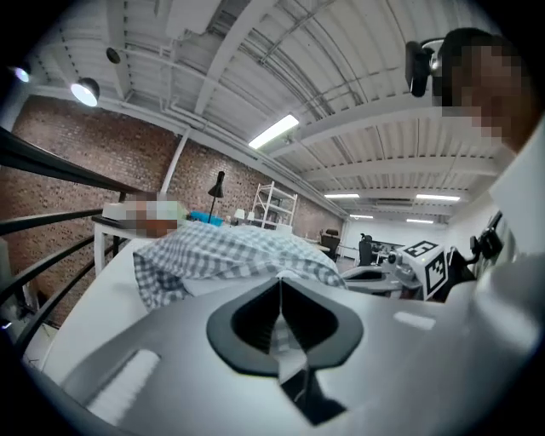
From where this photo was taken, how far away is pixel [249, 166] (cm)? 328.3 centimeters
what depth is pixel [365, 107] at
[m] 1.311 meters
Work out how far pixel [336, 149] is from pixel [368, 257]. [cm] 249.5 centimeters
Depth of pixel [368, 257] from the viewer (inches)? 90.7 inches
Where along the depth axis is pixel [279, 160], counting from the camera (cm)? 377.1 centimeters
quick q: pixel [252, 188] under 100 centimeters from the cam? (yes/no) no
